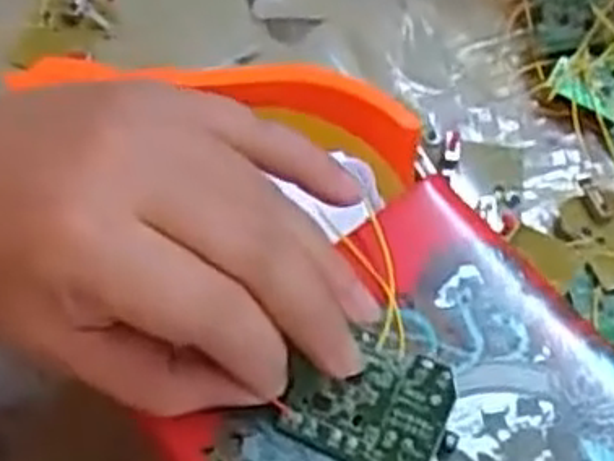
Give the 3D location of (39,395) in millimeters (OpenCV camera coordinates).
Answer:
(-95, 59, 390)

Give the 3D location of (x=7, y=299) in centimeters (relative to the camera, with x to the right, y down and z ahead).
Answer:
(-7.5, 1.7, 27.4)

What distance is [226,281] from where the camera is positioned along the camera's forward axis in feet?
0.870

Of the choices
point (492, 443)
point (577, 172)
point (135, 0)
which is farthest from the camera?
point (135, 0)

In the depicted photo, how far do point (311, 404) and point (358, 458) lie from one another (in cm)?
1.9

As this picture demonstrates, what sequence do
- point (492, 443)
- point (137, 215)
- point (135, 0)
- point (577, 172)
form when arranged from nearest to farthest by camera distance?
point (137, 215)
point (492, 443)
point (577, 172)
point (135, 0)

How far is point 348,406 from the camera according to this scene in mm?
291

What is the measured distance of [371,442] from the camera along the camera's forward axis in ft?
0.950

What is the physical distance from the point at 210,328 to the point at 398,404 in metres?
0.058

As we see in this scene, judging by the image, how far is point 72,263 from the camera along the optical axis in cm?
25.7

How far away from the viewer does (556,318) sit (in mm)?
310

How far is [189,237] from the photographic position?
262 millimetres

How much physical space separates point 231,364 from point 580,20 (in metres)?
0.248

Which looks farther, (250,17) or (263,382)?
(250,17)

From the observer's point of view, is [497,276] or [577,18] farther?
[577,18]

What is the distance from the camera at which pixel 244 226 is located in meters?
0.270

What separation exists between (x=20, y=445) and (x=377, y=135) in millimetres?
165

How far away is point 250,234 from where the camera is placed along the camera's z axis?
10.63 inches

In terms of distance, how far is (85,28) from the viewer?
1.548 feet

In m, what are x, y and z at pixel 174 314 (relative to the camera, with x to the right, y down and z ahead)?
(-0.032, 0.020, 0.263)

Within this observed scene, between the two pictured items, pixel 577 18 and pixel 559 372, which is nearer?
pixel 559 372

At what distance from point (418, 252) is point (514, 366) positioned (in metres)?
0.044

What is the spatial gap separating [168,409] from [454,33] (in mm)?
243
